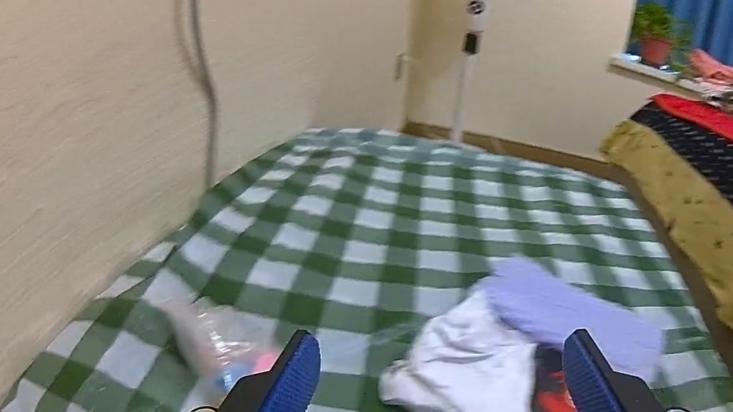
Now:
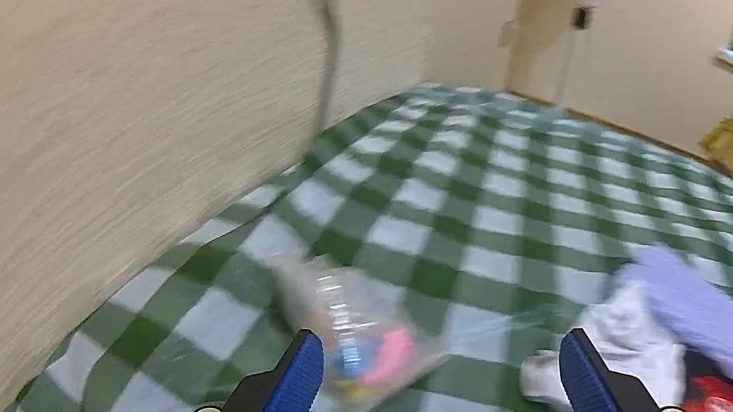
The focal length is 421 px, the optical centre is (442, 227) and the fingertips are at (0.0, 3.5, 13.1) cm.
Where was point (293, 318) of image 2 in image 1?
[185, 351]
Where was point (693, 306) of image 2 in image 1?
[546, 308]
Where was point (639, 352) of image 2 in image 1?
[487, 354]
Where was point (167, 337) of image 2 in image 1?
[91, 374]
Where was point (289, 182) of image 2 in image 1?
[181, 238]
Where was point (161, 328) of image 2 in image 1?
[85, 368]
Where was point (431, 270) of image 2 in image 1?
[301, 302]
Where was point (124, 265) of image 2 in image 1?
[52, 323]
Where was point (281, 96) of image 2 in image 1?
[168, 162]
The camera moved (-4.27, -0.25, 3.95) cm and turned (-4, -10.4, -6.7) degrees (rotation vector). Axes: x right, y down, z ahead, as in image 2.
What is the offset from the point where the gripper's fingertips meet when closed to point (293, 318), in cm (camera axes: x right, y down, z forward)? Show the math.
In image 1: (185, 351)
Lens distortion: too large to triangulate
Depth ≈ 17.4 cm
Right of the camera ≈ -6.6 cm
Down from the camera ≈ 4.0 cm
Offset = (right, down, depth) - fingertips = (-6.6, 4.0, 17.4) - (0.0, 3.5, 13.1) = (-6.6, 0.5, 4.3) cm
Would closing now pinch that exact spot? no
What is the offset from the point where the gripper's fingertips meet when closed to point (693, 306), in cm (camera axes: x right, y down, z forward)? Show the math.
In image 1: (546, 308)
Lens distortion: too large to triangulate
Depth ≈ 23.3 cm
Right of the camera ≈ 16.1 cm
Down from the camera ≈ 5.1 cm
Offset = (right, down, depth) - fingertips = (16.1, 5.1, 23.3) - (0.0, 3.5, 13.1) = (16.1, 1.6, 10.2) cm
Would closing now pinch that exact spot? no
